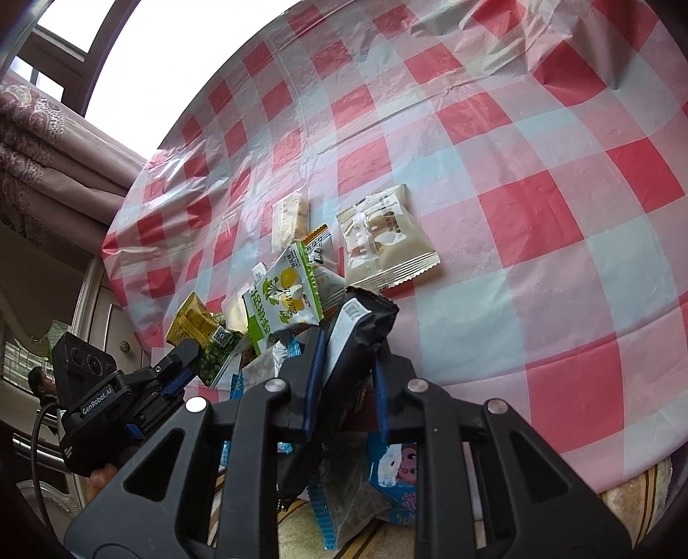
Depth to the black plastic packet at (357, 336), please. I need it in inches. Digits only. 3.6
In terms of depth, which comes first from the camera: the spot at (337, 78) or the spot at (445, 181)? spot at (445, 181)
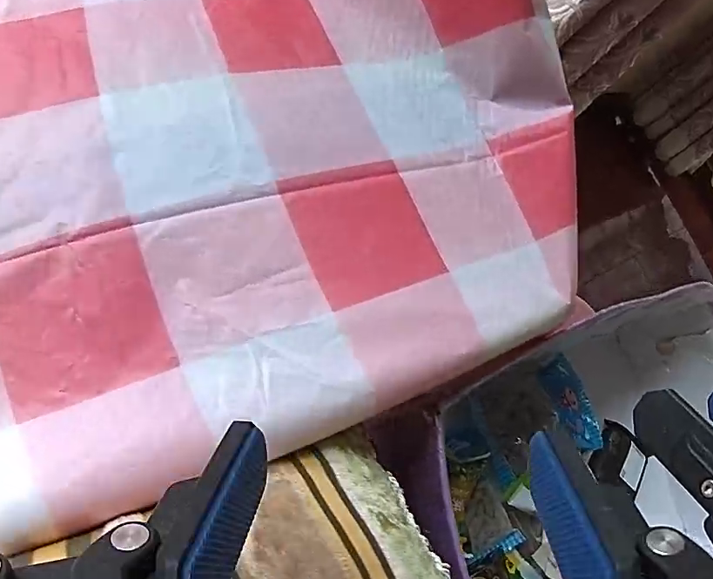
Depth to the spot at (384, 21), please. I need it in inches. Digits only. 9.9
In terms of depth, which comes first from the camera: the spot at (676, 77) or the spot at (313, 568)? spot at (313, 568)
